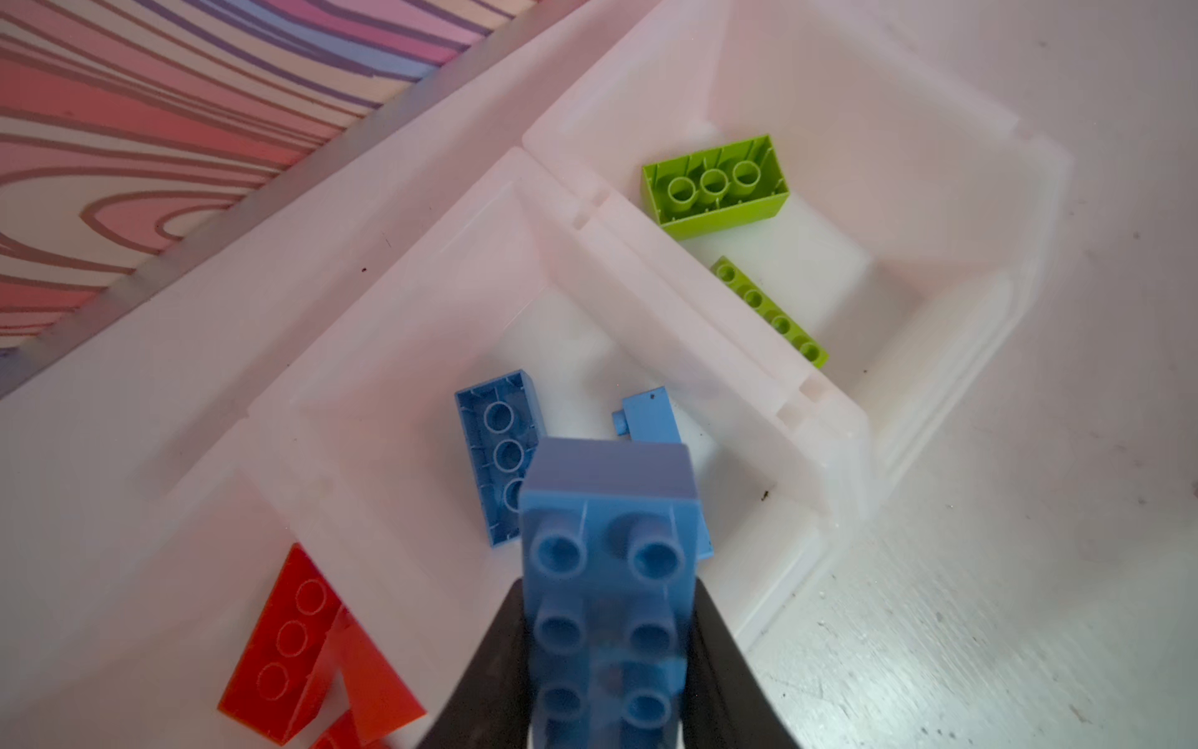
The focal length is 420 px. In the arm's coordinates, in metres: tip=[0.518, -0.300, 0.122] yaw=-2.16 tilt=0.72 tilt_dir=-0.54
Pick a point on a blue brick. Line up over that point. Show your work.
Blue brick: pixel (609, 512)
Where the gripper would land: (599, 610)
Offset right in the image ≈ 0.003 m
Offset up in the image ≈ 0.021 m
Image right, in the arm's axes = (cos(yaw), sin(yaw)) = (cos(-2.16), sin(-2.16)) = (-0.556, -0.831)
Image up, in the arm's axes = (-sin(yaw), cos(yaw)) = (0.831, -0.556)
Move = offset right × image right + offset up × image up = 0.003 × (-0.556, -0.831) + 0.021 × (0.831, -0.556) = (0.016, -0.014) m
New position = tip + move = (0.518, -0.300) + (0.016, -0.014) = (0.534, -0.314) m
Distance to move = √(0.016² + (-0.014)²) = 0.021 m
Lined up before the move (within 0.02 m)? 0.021 ≥ 0.02, so no
